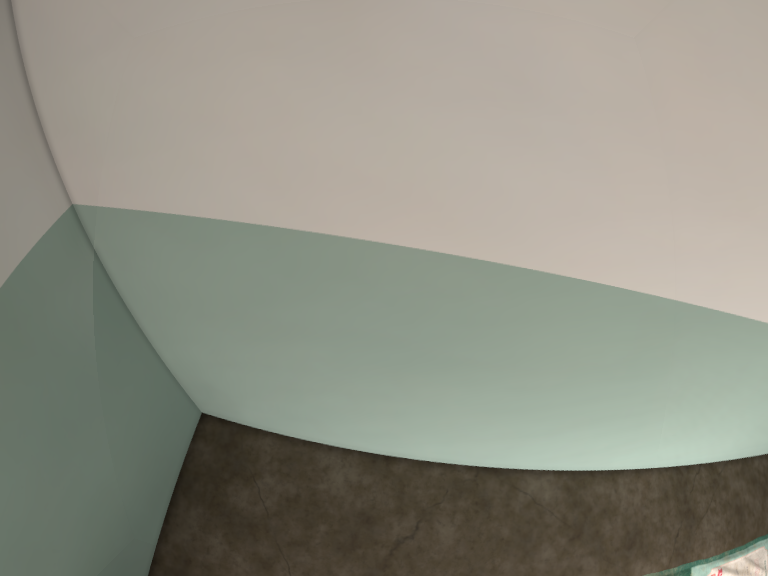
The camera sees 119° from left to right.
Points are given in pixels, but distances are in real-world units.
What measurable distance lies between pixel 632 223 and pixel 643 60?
208mm

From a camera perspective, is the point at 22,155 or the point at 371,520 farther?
the point at 371,520

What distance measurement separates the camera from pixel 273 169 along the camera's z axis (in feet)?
1.374

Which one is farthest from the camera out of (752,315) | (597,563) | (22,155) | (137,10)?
(597,563)

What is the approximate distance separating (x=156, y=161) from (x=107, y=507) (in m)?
0.833

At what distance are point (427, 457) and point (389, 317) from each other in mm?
733

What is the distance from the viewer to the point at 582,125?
1.050 ft

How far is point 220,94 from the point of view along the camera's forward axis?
349 millimetres

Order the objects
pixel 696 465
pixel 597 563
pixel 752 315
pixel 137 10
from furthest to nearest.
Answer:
pixel 696 465, pixel 597 563, pixel 752 315, pixel 137 10

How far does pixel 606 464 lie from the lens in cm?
106.8

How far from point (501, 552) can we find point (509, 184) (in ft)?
3.695

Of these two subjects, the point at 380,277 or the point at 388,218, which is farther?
the point at 380,277

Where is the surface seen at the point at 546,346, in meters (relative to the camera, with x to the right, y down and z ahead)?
(0.282, 0.102, 0.596)

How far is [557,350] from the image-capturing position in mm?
601

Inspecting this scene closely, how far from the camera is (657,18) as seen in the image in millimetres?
215

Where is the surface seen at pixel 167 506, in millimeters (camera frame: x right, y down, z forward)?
(-704, 711, 914)

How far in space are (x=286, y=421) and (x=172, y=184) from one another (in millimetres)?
811

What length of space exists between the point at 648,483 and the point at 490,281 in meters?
1.329

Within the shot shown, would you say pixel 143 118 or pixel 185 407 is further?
pixel 185 407

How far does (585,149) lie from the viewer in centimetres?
33.9

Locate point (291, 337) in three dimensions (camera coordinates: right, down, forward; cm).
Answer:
(-17.6, 9.4, 68.5)

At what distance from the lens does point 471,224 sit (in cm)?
43.9

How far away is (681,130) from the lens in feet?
0.947
